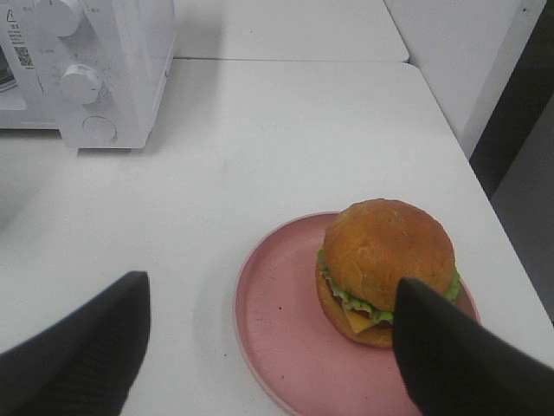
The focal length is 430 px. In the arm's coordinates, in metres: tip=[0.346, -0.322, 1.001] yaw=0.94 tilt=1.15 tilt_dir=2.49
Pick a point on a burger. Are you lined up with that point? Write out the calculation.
Burger: at (389, 269)
Going straight down, the gripper lands: below the image
Gap right in the image ≈ 0.090 m
Gap up in the image ≈ 0.117 m
Image right, in the arm's axes = (cos(yaw), sin(yaw)) = (cos(0.94), sin(0.94)) = (0.590, 0.808)
Image up, in the arm's axes = (-sin(yaw), cos(yaw)) = (-0.808, 0.590)
Move = gap right × image right + gap up × image up = 0.090 × (0.590, 0.808) + 0.117 × (-0.808, 0.590) = (-0.041, 0.142) m
Goal = tip + move = (0.346, -0.322) + (-0.041, 0.142) = (0.305, -0.180) m
Length of the move = √((-0.041)² + 0.142²) = 0.148 m
Lined up (within 0.02 m)? 0.148 ≥ 0.02, so no
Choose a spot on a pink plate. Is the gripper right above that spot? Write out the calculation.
Pink plate: at (277, 339)
Going straight down, the gripper lands: below the image
Gap right in the image ≈ 0.015 m
Gap up in the image ≈ 0.107 m
Image right, in the arm's axes = (cos(yaw), sin(yaw)) = (cos(0.94), sin(0.94)) = (0.590, 0.808)
Image up, in the arm's axes = (-sin(yaw), cos(yaw)) = (-0.808, 0.590)
Move = gap right × image right + gap up × image up = 0.015 × (0.590, 0.808) + 0.107 × (-0.808, 0.590) = (-0.078, 0.075) m
Goal = tip + move = (0.346, -0.322) + (-0.078, 0.075) = (0.268, -0.247) m
Length of the move = √((-0.078)² + 0.075²) = 0.108 m
Lined up (within 0.02 m)? 0.108 ≥ 0.02, so no
